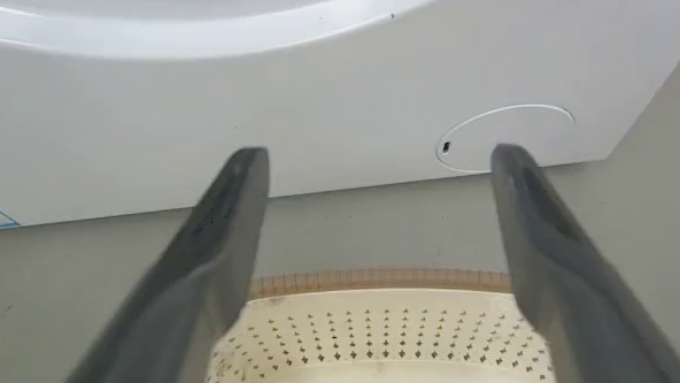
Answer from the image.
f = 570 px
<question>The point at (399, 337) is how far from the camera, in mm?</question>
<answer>Approx. 420 millimeters.</answer>
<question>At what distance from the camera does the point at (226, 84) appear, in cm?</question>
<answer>Approx. 35.5 centimeters.</answer>
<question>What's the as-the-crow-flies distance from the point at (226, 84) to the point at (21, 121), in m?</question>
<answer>Approx. 0.136 meters.</answer>
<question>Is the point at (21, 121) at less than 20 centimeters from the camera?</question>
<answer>No.</answer>
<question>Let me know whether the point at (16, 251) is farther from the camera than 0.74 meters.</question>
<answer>No.</answer>
